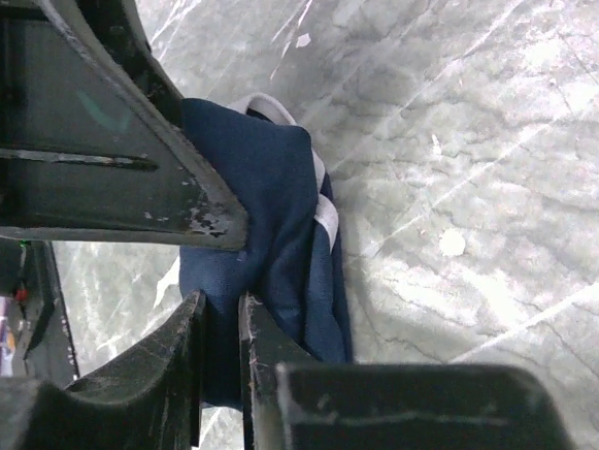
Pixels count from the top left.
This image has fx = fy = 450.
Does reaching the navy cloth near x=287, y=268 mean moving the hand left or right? right
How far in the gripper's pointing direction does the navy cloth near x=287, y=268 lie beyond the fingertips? 7 millimeters
